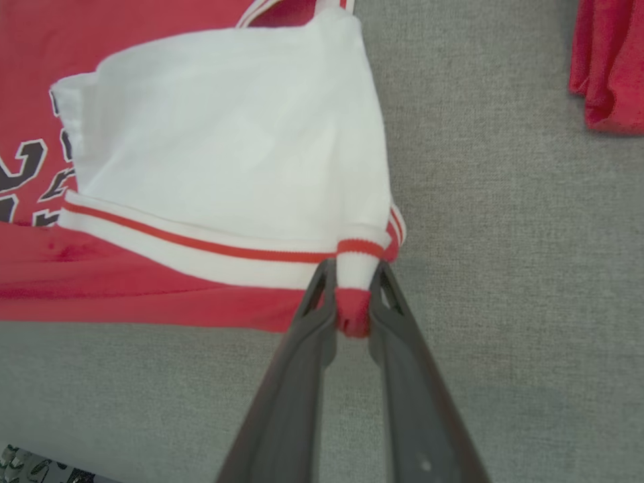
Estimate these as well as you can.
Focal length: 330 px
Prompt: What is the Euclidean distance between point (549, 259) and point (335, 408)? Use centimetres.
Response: Straight line: 12.0 centimetres.

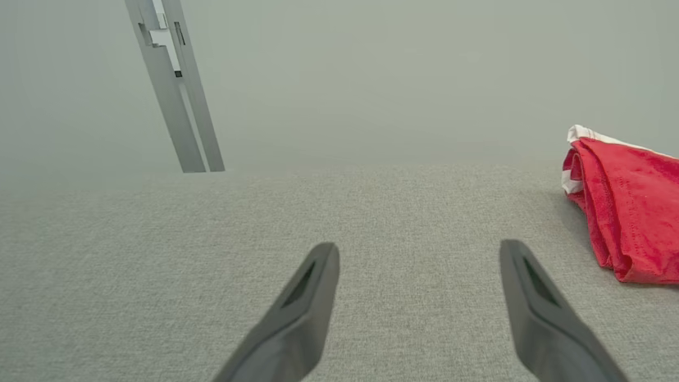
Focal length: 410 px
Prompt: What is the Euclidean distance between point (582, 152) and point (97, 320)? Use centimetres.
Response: Straight line: 37.2 centimetres.

